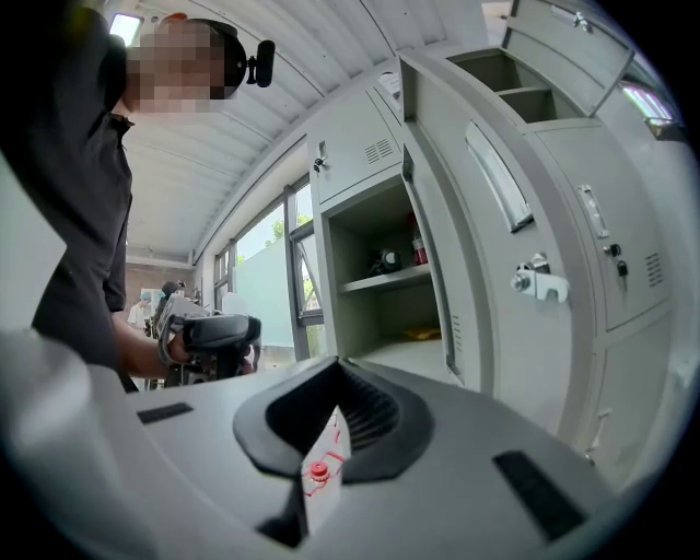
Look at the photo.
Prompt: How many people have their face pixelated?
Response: One person has a pixelated face.

Prompt: How far away does the point at <463, 350> sit from the point where this was shot? Use centimeters. Format: JSON
Response: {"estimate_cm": 21.4}

Prompt: Is the point at <303, 130> nearer the camera than the point at <268, 248>, or is it the reverse? Format: JSON
Response: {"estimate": "point at <303, 130>"}

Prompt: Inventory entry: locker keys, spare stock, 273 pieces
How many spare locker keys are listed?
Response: The entry lists 273 pieces.

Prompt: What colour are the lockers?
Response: Light grey.

Prompt: the spot at <385, 260> or the point at <405, 216> nearer to camera
Format: JSON
Response: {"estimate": "spot at <385, 260>"}

Prompt: What's the depth of the point at <348, 275> in this frame? Use centimeters. Format: JSON
Response: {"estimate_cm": 49.8}

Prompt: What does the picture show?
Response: A fisheye view of a room with metal lockers, some of them open, a person in dark clothing holding a device, and part of a gripper in the foreground.

